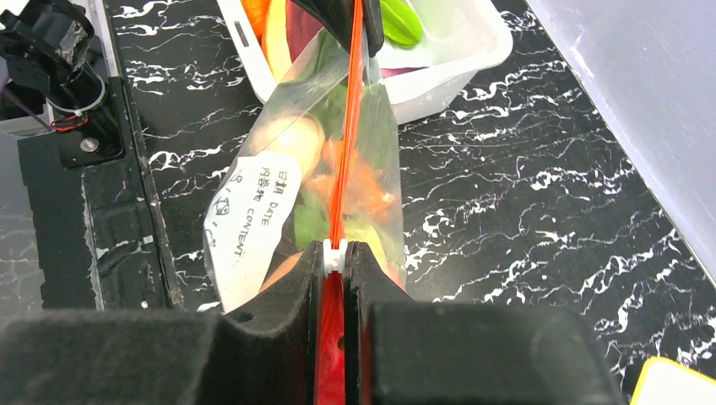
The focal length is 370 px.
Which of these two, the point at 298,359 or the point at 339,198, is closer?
the point at 298,359

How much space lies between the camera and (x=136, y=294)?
0.408 m

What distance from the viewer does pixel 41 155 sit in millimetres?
441

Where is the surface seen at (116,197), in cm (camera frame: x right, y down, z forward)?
(-29.4, -1.0, 44.1)

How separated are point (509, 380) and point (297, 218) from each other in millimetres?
154

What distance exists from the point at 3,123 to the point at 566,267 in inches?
29.95

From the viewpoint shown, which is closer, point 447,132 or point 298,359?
point 298,359

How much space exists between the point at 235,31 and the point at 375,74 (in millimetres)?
255

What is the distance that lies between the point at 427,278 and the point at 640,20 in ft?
1.703

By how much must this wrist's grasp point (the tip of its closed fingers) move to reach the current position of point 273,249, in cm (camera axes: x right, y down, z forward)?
(-3.2, 0.3, 2.4)

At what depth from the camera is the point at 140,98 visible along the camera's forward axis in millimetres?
491

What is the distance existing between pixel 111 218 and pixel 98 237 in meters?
0.025

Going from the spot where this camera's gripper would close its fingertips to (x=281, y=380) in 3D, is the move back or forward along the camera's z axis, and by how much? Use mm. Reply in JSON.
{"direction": "back", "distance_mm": 91}

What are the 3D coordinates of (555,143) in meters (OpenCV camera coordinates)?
(0.317, -0.100, 0.584)

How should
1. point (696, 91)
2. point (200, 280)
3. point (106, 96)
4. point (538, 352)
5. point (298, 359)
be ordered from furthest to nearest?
point (696, 91) → point (106, 96) → point (200, 280) → point (298, 359) → point (538, 352)

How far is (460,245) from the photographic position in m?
0.494

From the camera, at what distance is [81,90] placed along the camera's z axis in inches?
17.14

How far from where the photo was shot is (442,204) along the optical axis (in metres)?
0.511

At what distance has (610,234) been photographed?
0.542 metres

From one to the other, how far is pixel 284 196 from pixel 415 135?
1.290 feet

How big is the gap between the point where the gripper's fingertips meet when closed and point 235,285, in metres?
0.057

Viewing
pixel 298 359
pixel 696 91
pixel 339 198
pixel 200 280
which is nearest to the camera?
pixel 298 359

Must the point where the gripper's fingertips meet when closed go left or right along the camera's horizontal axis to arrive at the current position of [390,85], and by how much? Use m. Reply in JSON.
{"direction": "right", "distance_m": 0.042}

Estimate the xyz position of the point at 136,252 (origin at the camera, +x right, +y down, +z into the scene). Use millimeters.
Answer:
(-259, 54, 423)

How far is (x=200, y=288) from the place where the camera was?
16.54 inches

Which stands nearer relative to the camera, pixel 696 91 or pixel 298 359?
pixel 298 359

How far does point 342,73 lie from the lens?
0.189 m
